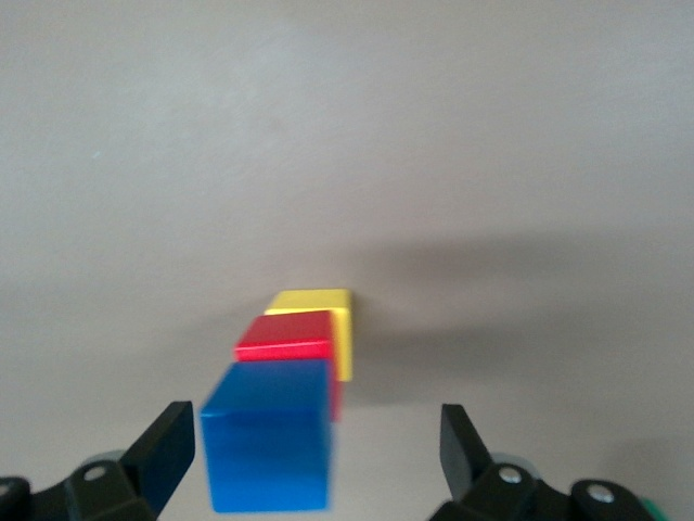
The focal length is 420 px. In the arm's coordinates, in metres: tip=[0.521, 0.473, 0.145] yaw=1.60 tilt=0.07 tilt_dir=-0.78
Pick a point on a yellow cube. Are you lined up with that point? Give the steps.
Yellow cube: at (316, 305)
Where the gripper would land: (322, 411)
Offset right in the image ~ -0.015 m
Offset up in the image ~ 0.014 m
Image right, in the arm's axes = (cos(yaw), sin(yaw)) = (cos(1.60), sin(1.60)) = (-0.029, 1.000)
Image up, in the arm's axes = (-sin(yaw), cos(yaw)) = (-1.000, -0.029)
Move = offset right * image right + offset up * image up = -0.015 * (-0.029, 1.000) + 0.014 * (-1.000, -0.029) = (-0.014, -0.015) m
Goal = tip + move = (0.521, 0.473) + (-0.014, -0.015) = (0.507, 0.458) m
Distance to move = sqrt((-0.014)**2 + (-0.015)**2) = 0.021 m
Lined up (within 0.02 m)? 0.021 >= 0.02, so no
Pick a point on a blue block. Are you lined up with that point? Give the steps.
Blue block: at (266, 440)
Where the gripper would land: (322, 411)
Offset right in the image ~ -0.021 m
Offset up in the image ~ -0.009 m
Image right, in the arm's axes = (cos(yaw), sin(yaw)) = (cos(1.60), sin(1.60)) = (-0.029, 1.000)
Image up, in the arm's axes = (-sin(yaw), cos(yaw)) = (-1.000, -0.029)
Move = offset right * image right + offset up * image up = -0.021 * (-0.029, 1.000) + (-0.009) * (-1.000, -0.029) = (0.010, -0.021) m
Goal = tip + move = (0.521, 0.473) + (0.010, -0.021) = (0.531, 0.452) m
Distance to move = sqrt(0.010**2 + (-0.021)**2) = 0.023 m
Lined up (within 0.02 m)? 0.023 >= 0.02, so no
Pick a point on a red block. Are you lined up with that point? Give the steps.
Red block: at (284, 340)
Where the gripper would land: (322, 411)
Offset right in the image ~ -0.024 m
Offset up in the image ~ 0.012 m
Image right, in the arm's axes = (cos(yaw), sin(yaw)) = (cos(1.60), sin(1.60)) = (-0.029, 1.000)
Image up, in the arm's axes = (-sin(yaw), cos(yaw)) = (-1.000, -0.029)
Move = offset right * image right + offset up * image up = -0.024 * (-0.029, 1.000) + 0.012 * (-1.000, -0.029) = (-0.011, -0.024) m
Goal = tip + move = (0.521, 0.473) + (-0.011, -0.024) = (0.510, 0.449) m
Distance to move = sqrt((-0.011)**2 + (-0.024)**2) = 0.026 m
Lined up (within 0.02 m)? 0.026 >= 0.02, so no
